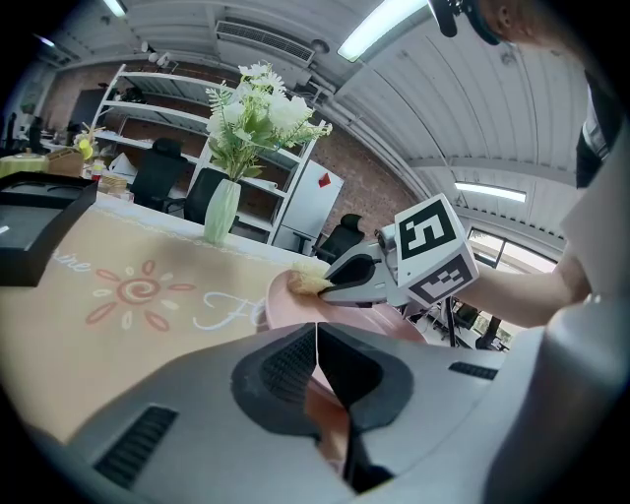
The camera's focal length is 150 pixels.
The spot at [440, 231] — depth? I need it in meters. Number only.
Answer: 0.102
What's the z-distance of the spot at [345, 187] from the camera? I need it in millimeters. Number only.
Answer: 2482
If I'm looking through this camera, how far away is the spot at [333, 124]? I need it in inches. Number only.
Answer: 79.8
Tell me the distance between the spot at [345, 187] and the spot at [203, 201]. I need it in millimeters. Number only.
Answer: 2158
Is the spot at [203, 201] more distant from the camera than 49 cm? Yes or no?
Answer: yes
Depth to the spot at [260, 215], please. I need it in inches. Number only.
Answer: 80.5
